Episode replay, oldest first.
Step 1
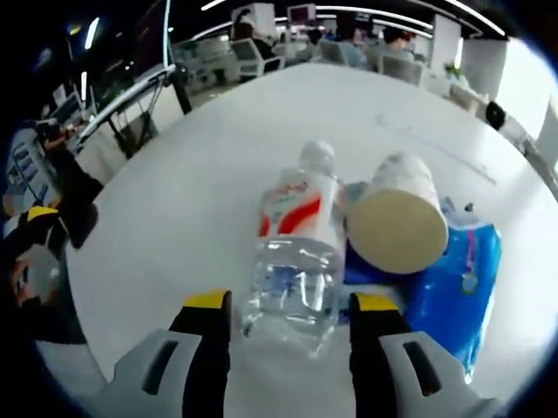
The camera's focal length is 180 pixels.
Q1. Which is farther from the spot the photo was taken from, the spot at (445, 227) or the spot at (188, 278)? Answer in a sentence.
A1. It would be the spot at (188, 278).

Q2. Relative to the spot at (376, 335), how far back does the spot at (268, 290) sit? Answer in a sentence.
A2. The gap is 3.0 centimetres.

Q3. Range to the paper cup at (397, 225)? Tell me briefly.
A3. 8.9 centimetres, roughly.

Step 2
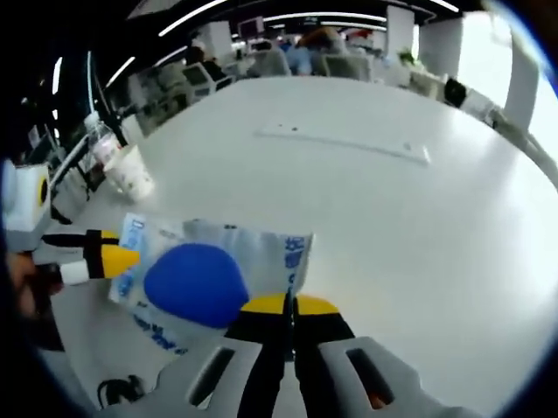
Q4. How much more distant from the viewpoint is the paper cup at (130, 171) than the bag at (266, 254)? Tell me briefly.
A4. Something like 6.0 centimetres.

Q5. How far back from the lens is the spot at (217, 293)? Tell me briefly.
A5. 13.0 centimetres, roughly.

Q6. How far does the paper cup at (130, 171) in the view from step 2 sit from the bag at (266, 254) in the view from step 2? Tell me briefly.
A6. roughly 24.1 centimetres

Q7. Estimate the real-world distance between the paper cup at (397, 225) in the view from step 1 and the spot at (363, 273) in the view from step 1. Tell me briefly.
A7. Just about 5.4 centimetres.

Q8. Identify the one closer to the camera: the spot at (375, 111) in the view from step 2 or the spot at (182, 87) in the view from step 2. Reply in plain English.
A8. The spot at (375, 111) in the view from step 2, it seems.

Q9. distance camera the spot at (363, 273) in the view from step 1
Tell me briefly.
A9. About 12.5 centimetres.

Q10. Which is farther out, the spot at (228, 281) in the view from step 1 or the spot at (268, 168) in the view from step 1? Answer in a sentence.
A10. It's the spot at (268, 168) in the view from step 1.

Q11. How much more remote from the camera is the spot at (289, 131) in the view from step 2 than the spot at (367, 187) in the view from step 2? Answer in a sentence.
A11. My estimate is 10.4 centimetres.

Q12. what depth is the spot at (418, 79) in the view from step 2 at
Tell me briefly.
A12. Close to 240.4 centimetres.

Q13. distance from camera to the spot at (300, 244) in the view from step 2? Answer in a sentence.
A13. Its depth is about 14.5 centimetres.

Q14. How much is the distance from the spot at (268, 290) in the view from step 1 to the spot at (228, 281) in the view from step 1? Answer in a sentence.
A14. That's roughly 7.1 centimetres.

